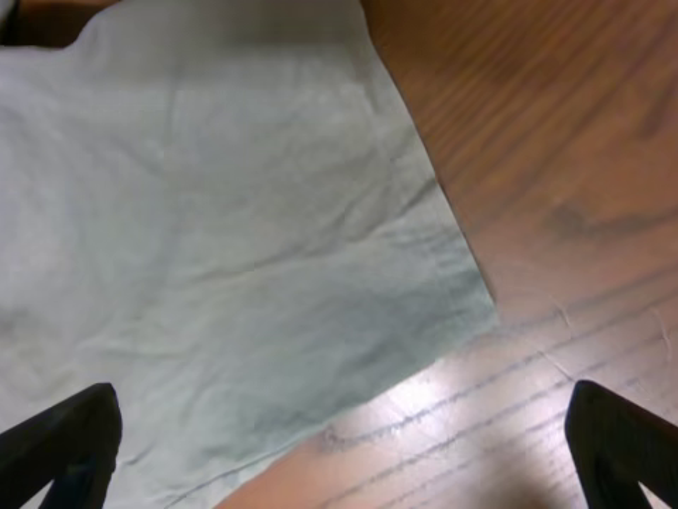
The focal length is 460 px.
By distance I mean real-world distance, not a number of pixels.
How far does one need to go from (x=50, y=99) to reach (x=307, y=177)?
0.142m

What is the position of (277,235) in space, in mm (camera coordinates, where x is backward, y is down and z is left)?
(-236, -10, 31)

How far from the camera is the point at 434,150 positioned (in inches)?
8.49

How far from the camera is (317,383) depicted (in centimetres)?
25.1

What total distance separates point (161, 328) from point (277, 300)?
0.232 ft

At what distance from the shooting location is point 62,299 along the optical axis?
0.263 meters

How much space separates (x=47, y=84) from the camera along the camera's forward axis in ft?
0.774

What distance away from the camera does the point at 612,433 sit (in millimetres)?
80

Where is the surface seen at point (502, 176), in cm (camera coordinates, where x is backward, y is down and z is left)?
(-21.4, -3.7, -7.6)

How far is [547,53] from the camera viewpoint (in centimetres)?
19.9

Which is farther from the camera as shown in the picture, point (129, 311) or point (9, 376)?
point (9, 376)

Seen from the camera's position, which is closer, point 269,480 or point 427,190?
point 427,190

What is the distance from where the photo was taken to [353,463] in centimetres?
26.0

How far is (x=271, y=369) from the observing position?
25.3cm

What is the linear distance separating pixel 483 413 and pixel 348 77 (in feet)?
0.605

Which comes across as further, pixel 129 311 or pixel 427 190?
pixel 129 311

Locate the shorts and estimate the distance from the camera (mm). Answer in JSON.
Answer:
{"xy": [175, 242], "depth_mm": 245}

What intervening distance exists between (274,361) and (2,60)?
0.213m
